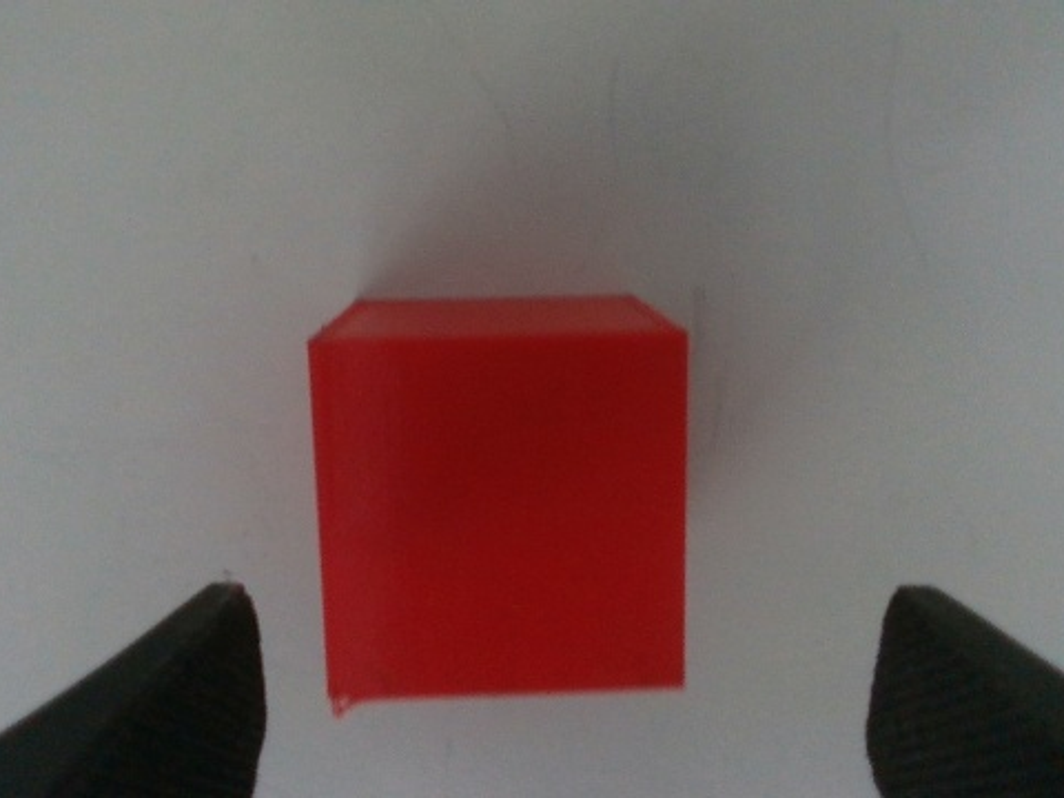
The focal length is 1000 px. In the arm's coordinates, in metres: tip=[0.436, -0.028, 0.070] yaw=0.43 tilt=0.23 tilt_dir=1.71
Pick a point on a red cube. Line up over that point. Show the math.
Red cube: at (502, 508)
Going straight down, the gripper lands at: (549, 638)
Gap right in the image ≈ -0.006 m
Gap up in the image ≈ 0.017 m
Image right, in the arm's axes = (cos(yaw), sin(yaw)) = (cos(0.43), sin(0.43)) = (0.909, 0.417)
Image up, in the arm's axes = (-sin(yaw), cos(yaw)) = (-0.417, 0.909)
Move = gap right × image right + gap up × image up = -0.006 × (0.909, 0.417) + 0.017 × (-0.417, 0.909) = (-0.013, 0.013) m
Goal = tip + move = (0.436, -0.028) + (-0.013, 0.013) = (0.423, -0.015) m
Distance to move = √((-0.013)² + 0.013²) = 0.018 m
Lined up to begin with (within 0.02 m)? 0.018 < 0.02, so yes
